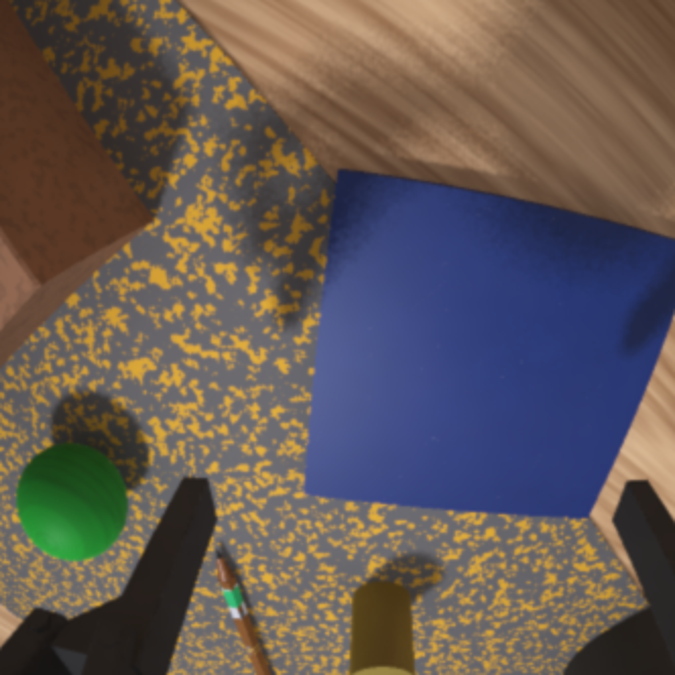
the cylinder lateral position vs fingertips ... Left: 1.0 centimetres
the ball lateral position vs fingertips ... Left: 10.9 centimetres
the tile at pixel column 480, row 348 lateral position vs fingertips ... Right: 1.9 centimetres
the pencil lateral position vs fingertips ... Left: 7.3 centimetres
pixel column 31, row 362 lateral position vs fingertips ... Left: 13.6 centimetres
